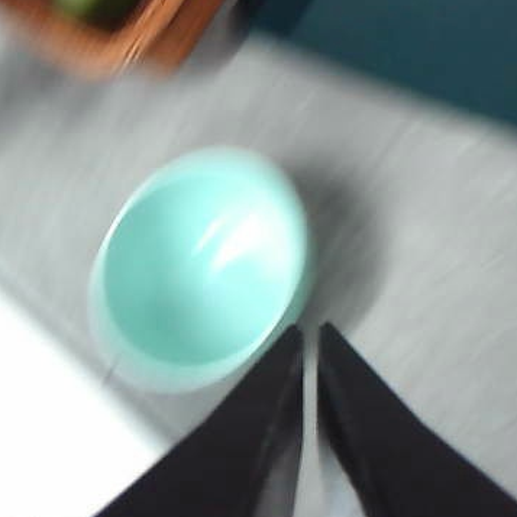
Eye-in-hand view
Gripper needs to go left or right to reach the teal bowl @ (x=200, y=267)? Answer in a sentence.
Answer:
That's left.
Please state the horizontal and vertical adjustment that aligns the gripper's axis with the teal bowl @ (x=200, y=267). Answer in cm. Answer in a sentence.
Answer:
Go 6.4 cm to the left and 11.1 cm down.
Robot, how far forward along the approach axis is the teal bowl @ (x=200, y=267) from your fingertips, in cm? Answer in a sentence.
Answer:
I'd say 24.0 cm.
